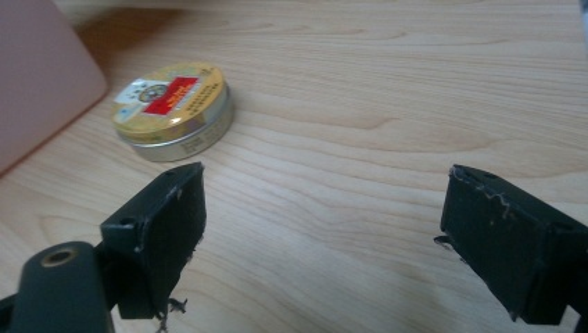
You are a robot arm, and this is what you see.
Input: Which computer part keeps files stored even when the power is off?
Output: The hard drive or SSD
Input: Checking: how far is the spot at pixel x=441, y=253 from the spot at pixel x=402, y=32? (in cm)
Output: about 18.0 centimeters
Input: How far is the tin at x=172, y=110 from me, looking through this camera? (in cm)
Output: about 16.7 centimeters
Input: The spot at pixel x=309, y=107 and the spot at pixel x=402, y=32: which is further from the camera?
Output: the spot at pixel x=402, y=32
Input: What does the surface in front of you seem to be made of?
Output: Wood or wood-look laminate
Input: distance the tin at x=172, y=110 and the spot at pixel x=210, y=67
(in cm)
Output: about 4.2 centimeters
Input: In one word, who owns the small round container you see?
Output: Unknown
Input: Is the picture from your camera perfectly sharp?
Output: No, it looks a little soft and blurry, especially toward the edges.
